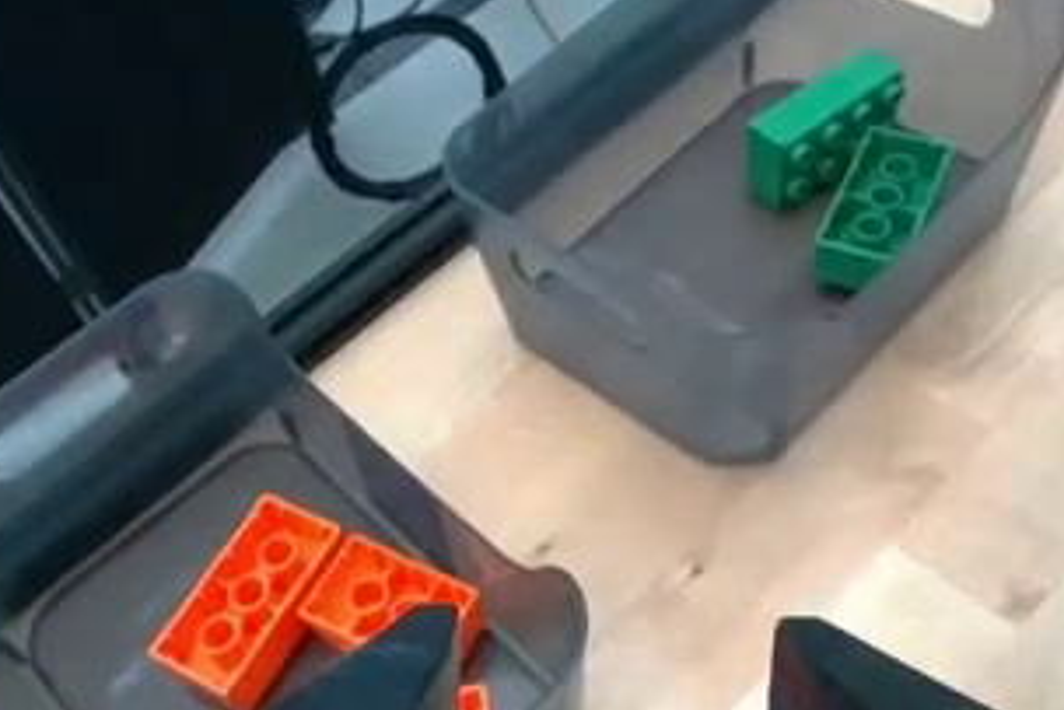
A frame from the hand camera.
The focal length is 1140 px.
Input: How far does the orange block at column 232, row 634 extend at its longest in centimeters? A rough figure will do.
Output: around 6 cm
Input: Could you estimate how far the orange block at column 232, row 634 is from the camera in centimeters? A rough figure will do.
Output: around 35 cm
